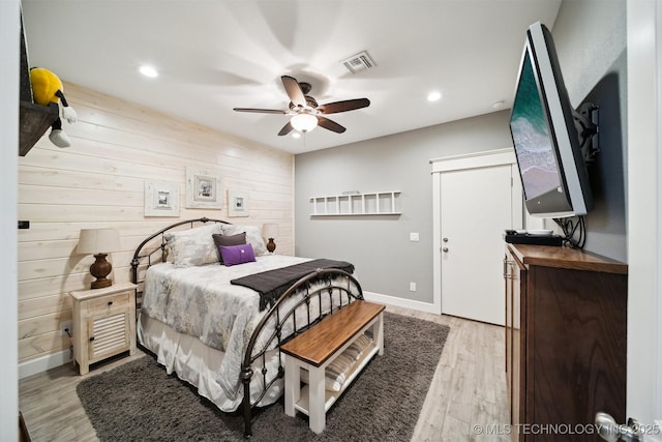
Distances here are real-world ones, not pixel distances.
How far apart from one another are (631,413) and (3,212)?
1.21 metres

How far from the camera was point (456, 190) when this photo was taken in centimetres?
320

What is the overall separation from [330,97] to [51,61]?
2.38m

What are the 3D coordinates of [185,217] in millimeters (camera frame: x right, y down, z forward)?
(-1930, -41, 3201)

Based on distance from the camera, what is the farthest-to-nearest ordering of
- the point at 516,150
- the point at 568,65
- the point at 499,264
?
the point at 499,264, the point at 516,150, the point at 568,65

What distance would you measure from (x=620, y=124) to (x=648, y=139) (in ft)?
1.90

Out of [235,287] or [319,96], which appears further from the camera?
[319,96]

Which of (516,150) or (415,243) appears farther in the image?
(415,243)

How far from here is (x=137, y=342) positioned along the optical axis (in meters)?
2.52

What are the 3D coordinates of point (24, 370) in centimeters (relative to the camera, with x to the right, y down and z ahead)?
(-259, 126, 203)

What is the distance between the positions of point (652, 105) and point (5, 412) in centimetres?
121

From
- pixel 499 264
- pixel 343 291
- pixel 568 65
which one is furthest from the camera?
pixel 499 264

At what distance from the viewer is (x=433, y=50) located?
6.26ft

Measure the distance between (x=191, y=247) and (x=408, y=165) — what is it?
307cm

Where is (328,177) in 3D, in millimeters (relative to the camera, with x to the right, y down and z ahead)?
(-47, -790, 4383)

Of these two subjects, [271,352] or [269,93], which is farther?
[269,93]

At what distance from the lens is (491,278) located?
9.78ft

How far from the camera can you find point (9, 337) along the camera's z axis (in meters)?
0.38

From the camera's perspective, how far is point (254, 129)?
139 inches

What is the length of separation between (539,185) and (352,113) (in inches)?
87.0

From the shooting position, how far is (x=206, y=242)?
9.23ft

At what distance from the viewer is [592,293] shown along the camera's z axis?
762 millimetres

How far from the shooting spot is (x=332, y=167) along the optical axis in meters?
4.33
